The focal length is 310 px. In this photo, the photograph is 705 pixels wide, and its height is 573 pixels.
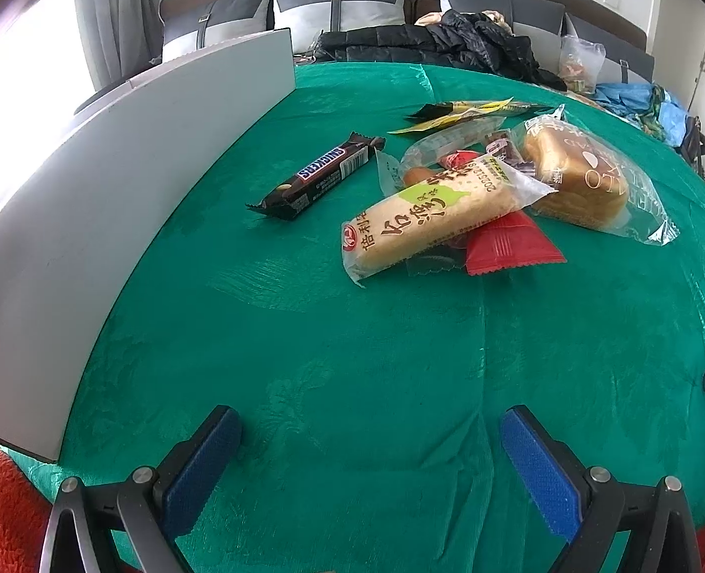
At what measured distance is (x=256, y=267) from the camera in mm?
153

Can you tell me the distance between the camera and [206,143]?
21.4 centimetres

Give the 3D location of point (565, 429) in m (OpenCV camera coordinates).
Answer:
(0.085, 0.055, 0.092)

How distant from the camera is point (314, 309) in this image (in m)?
0.13

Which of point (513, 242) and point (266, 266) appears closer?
point (513, 242)

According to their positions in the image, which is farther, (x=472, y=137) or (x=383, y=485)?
(x=472, y=137)

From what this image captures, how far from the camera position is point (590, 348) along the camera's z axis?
0.11 m

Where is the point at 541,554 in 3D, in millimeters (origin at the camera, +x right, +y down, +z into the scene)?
(68, 95, 62)

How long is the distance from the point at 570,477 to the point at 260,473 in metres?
0.10

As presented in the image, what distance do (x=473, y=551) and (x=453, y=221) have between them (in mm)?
126

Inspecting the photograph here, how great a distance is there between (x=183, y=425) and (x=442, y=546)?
0.359ft

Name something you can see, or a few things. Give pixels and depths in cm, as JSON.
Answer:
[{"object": "chocolate bar", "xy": [314, 175], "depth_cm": 17.4}, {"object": "shiny green cloth", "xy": [365, 376], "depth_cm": 11.4}]

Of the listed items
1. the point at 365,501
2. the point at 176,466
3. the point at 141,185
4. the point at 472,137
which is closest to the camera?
the point at 176,466

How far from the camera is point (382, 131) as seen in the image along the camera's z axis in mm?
248

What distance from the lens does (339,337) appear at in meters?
0.12

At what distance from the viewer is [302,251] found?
15.8 centimetres

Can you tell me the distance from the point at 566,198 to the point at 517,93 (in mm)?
363

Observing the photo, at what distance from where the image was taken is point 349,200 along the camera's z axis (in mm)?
182
